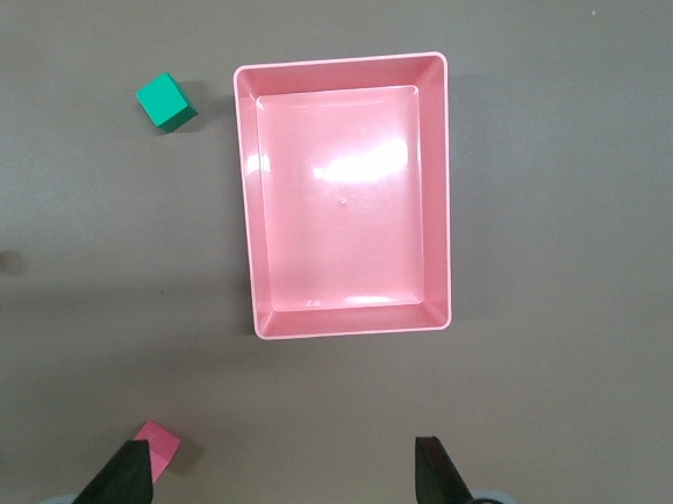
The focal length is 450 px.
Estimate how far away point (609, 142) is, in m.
0.597
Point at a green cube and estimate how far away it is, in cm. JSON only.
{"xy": [162, 98], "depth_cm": 55.8}
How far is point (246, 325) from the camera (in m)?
0.656
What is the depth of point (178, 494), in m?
0.708
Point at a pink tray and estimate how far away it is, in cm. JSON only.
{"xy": [342, 138], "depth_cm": 60.5}
